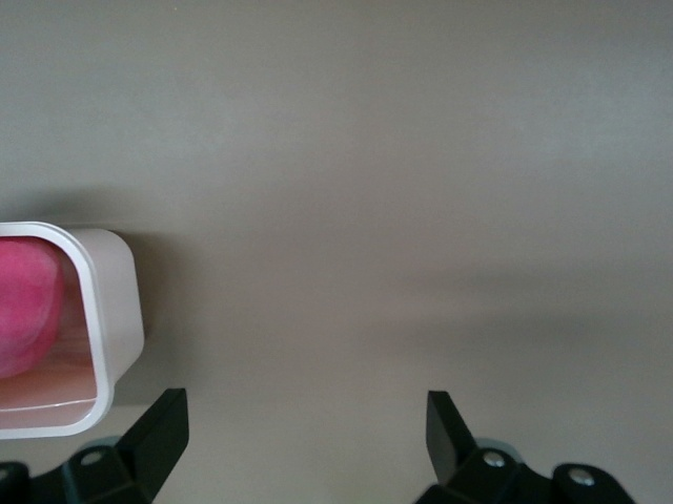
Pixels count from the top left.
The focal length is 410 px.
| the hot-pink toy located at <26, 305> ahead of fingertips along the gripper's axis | 28 centimetres |
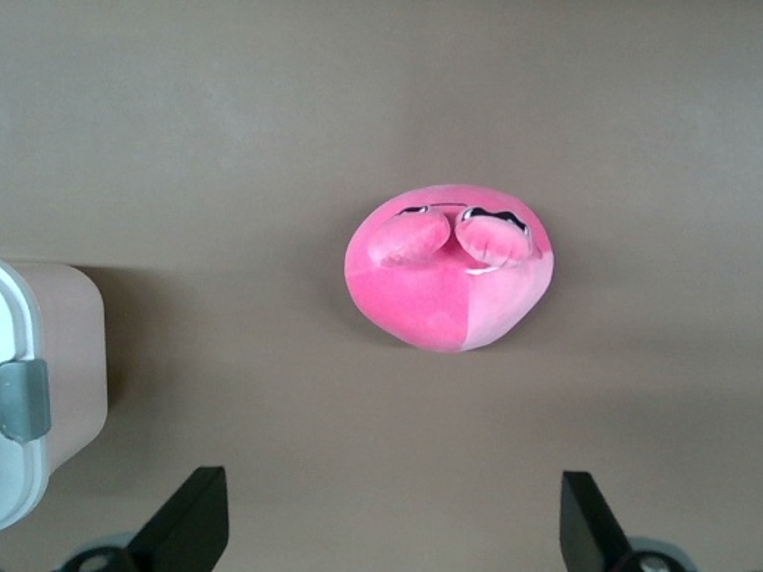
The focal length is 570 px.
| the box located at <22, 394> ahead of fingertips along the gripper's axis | 28 centimetres |
